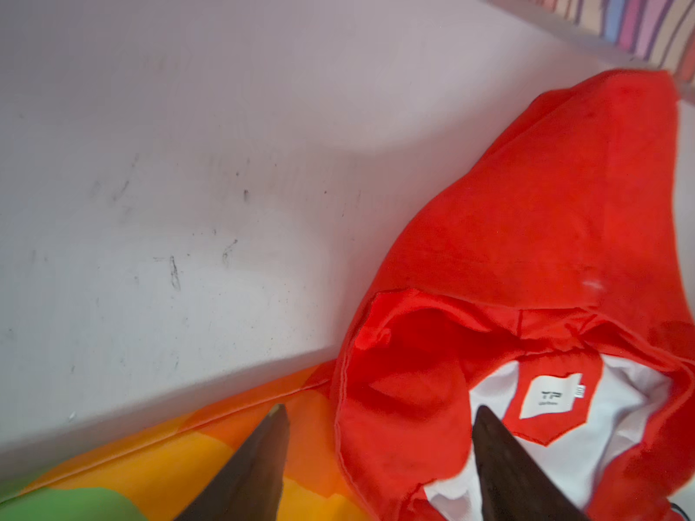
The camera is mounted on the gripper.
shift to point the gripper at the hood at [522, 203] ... Right by 8.0 centimetres, then up by 4.1 centimetres.
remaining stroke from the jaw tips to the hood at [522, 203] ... 9.0 centimetres.
